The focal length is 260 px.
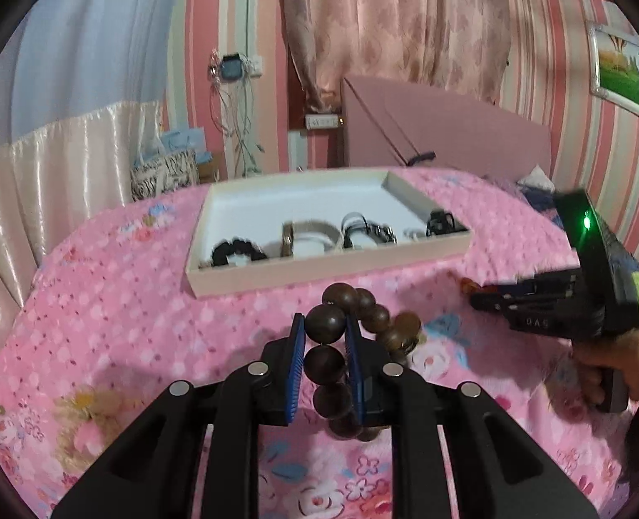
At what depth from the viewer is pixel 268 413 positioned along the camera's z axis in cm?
6.3

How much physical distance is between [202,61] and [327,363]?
3.876 ft

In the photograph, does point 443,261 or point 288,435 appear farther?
point 443,261

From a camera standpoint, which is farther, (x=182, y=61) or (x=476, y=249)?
(x=182, y=61)

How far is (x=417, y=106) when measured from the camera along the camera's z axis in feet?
3.374

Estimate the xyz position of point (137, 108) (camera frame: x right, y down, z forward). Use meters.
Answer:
(-0.643, -0.531, 0.618)

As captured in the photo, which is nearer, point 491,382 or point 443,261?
point 491,382

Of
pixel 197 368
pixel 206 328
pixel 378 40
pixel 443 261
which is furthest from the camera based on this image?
pixel 378 40

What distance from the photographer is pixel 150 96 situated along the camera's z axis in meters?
0.728

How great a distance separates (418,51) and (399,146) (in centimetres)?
54.9

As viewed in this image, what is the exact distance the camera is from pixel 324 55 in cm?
85.6

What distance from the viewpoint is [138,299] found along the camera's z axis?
0.736ft

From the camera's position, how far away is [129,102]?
16.73 inches

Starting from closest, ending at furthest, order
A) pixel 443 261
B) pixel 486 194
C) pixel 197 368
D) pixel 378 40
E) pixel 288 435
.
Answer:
pixel 288 435
pixel 197 368
pixel 443 261
pixel 486 194
pixel 378 40

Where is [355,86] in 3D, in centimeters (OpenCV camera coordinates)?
(15.1, -74.4, 92.1)

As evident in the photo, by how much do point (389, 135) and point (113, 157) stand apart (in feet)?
3.500

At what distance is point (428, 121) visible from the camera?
107.3cm

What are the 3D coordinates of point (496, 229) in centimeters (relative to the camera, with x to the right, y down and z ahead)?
(29.1, -5.0, 34.9)

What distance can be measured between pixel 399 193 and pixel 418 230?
0.388 feet

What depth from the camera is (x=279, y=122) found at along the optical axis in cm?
100.9

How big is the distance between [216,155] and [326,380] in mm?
1131

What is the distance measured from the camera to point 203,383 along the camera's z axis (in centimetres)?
16.1

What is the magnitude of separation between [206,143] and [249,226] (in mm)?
867
